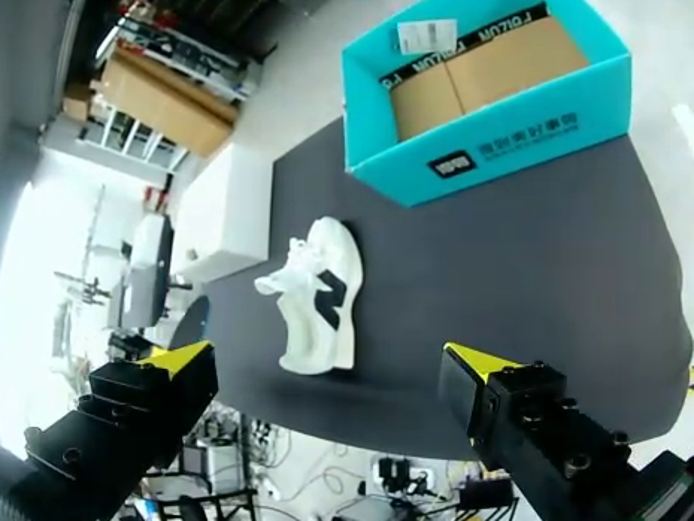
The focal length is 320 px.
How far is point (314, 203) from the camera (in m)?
0.72
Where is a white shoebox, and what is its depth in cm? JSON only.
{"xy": [227, 205], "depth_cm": 73.9}
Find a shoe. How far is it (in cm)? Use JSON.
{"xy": [317, 287], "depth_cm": 52.5}
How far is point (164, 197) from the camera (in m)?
4.78
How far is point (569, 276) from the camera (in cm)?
31.5
